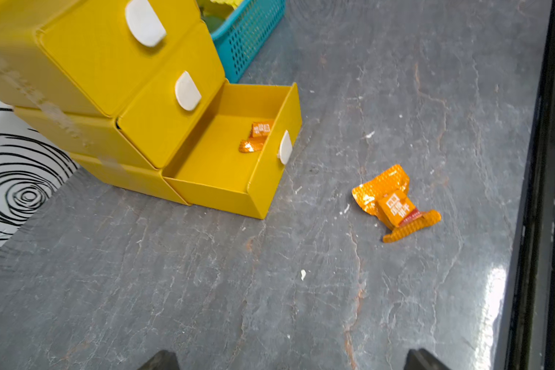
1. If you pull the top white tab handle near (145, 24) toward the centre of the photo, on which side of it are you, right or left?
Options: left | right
right
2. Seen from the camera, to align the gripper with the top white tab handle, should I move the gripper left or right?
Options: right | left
left
